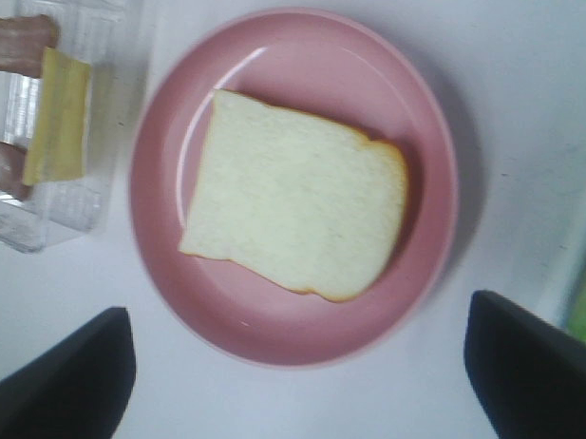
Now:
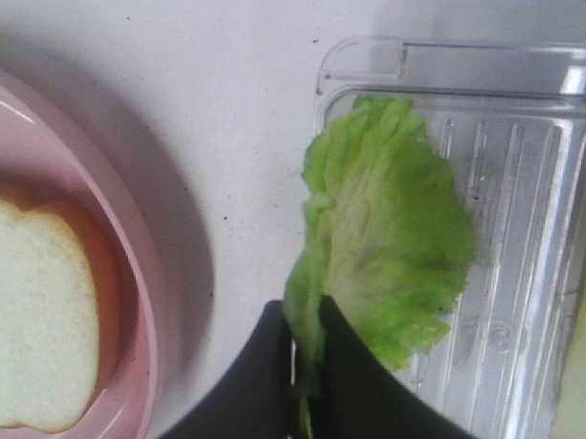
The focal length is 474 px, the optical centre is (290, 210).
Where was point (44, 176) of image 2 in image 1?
[374, 121]
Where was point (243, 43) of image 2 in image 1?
[559, 48]
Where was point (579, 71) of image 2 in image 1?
out of view
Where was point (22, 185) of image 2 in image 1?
[355, 126]
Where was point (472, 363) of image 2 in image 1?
out of view
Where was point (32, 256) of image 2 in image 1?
[366, 170]
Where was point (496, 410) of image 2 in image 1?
out of view
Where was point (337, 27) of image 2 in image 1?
out of view
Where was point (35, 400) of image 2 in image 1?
[331, 275]
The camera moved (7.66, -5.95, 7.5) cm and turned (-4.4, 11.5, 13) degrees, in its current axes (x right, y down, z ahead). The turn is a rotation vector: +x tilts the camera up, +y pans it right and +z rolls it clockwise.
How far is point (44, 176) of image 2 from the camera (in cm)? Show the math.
Same point in image 1: (374, 121)
Lens distortion: small
Without the rotation = (374, 121) rotated by (4.4, -11.5, -13) degrees = (253, 78)
Parallax in x = 253 − 44 = 209 px
Pixels from centre = 253 − 290 = -37 px
Depth = (focal length × move right − pixels from centre × move ahead) ÷ parallax = (474 × 7.66 − (-37) × 7.5) ÷ 209 = (3630.84 − (-277.5)) ÷ 209 = 3908.34 ÷ 209 = 18.7 cm
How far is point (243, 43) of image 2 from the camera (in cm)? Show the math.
Same point in image 1: (559, 48)
Lens distortion: small
Without the rotation = (559, 48) rotated by (4.4, -11.5, -13) degrees = (408, -23)
Parallax in x = 408 − 243 = 165 px
Pixels from centre = 408 − 290 = 118 px
Depth = (focal length × move right − pixels from centre × move ahead) ÷ parallax = (474 × 7.66 − 118 × 7.5) ÷ 165 = (3630.84 − 885) ÷ 165 = 2745.84 ÷ 165 = 16.6 cm
